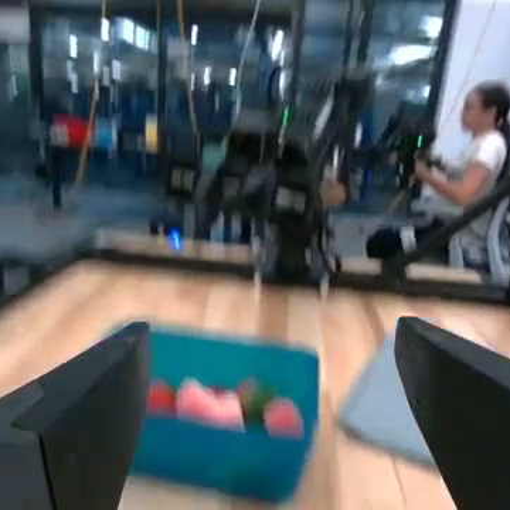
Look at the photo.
how far away is the small round pink toy fruit at pixel (284, 420) from the camera in this shot
Report lengths in centimetres. 37.0
How far to the left or right of where the gripper is pointing is the small round pink toy fruit at pixel (284, 420) in centimetres? Positive means right. 3.3
How far vertically does the small round pink toy fruit at pixel (284, 420) sit from the gripper's forward line, in the gripper's own frame in centimetres? Positive means down. 19.2
